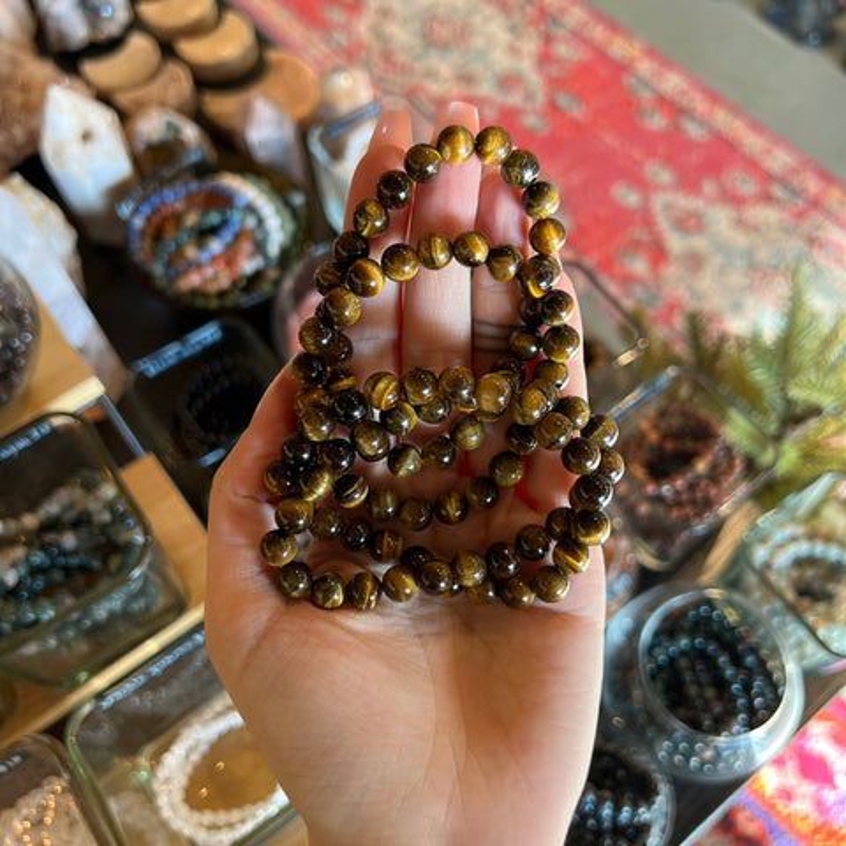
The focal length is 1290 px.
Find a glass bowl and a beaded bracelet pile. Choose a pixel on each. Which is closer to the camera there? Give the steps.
Glass bowl: pixel (684, 462), depth ≈ 47.9 cm
Beaded bracelet pile: pixel (437, 402), depth ≈ 38.0 cm
Comparison: 38.0 < 47.9
Answer: beaded bracelet pile
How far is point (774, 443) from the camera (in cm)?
46.5
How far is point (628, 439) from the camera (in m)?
0.487
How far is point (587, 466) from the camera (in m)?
0.370
